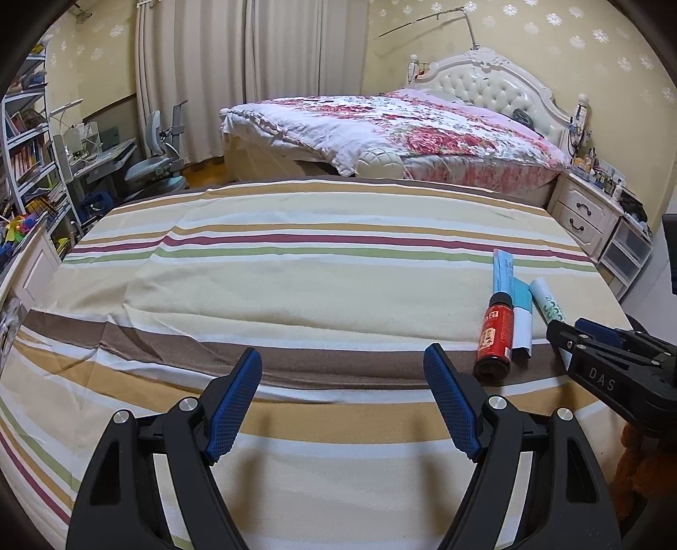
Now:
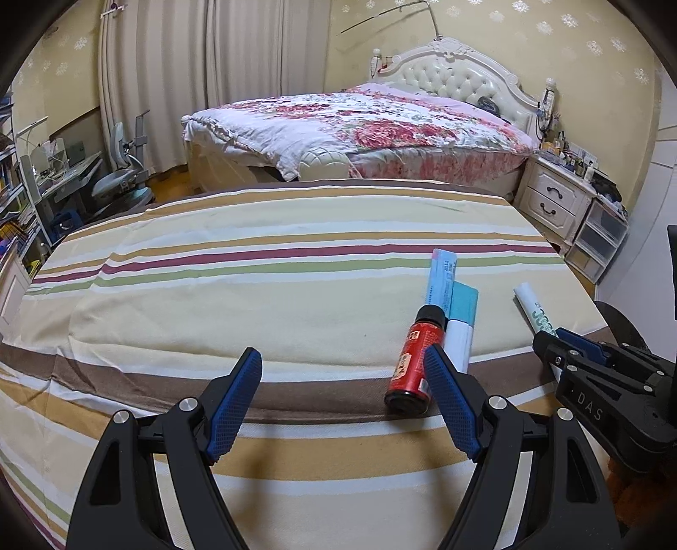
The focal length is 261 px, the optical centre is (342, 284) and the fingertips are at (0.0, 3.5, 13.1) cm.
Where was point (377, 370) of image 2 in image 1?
[461, 344]
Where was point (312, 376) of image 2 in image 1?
[404, 346]
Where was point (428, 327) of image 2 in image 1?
[504, 309]
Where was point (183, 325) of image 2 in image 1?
[271, 297]
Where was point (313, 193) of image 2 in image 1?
[382, 190]
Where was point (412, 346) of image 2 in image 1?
[494, 322]
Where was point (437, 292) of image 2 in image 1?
[503, 284]
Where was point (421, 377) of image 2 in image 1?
[504, 346]
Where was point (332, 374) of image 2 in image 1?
[421, 345]
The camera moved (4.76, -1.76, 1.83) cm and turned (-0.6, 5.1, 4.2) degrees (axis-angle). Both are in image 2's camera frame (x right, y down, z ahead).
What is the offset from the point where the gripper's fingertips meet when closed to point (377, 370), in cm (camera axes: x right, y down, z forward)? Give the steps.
Same point in image 1: (461, 344)
Lens distortion: too large to triangulate
Depth ≈ 14.7 cm
Right of the camera ≈ 2.1 cm
Down from the camera ≈ 5.1 cm
Offset = (right, down, depth) - fingertips = (2.1, 5.1, 14.7) - (0.0, 3.5, 13.1) = (2.1, 1.6, 1.6) cm
Between the fingers? no
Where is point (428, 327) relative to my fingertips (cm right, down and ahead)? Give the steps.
Same point in image 1: (504, 309)
Lens distortion: too large to triangulate
Depth ≈ 14.5 cm
Right of the camera ≈ 5.0 cm
Down from the camera ≈ 2.5 cm
Offset = (right, down, depth) - fingertips = (5.0, 2.5, 14.5) - (0.0, 3.5, 13.1) = (5.0, -1.0, 1.4) cm
Between the fingers? no
